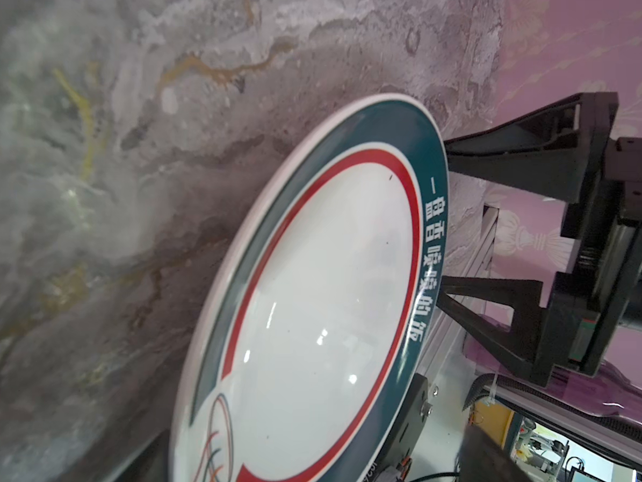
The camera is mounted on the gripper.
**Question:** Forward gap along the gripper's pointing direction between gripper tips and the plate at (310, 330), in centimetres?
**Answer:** ~5.1 cm

